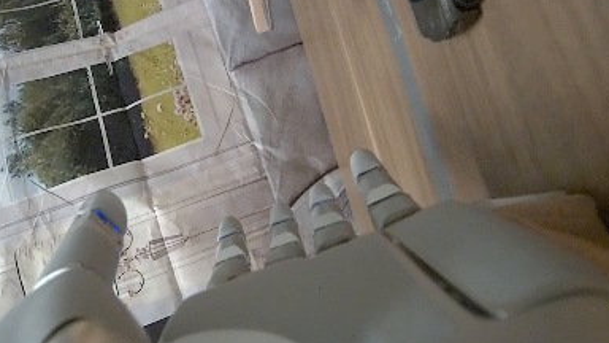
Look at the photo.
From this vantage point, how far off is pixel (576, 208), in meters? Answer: I'd say 0.131 meters.
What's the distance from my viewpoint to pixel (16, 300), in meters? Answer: I'd estimate 0.373 meters.
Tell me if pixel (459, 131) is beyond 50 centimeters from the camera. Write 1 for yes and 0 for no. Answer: 0
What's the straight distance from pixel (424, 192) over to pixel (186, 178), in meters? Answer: Roughly 0.295 meters in a straight line.
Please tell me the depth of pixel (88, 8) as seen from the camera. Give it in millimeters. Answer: It's 469 millimeters away.
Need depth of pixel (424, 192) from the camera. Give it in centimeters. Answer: The depth is 26.4 centimeters.
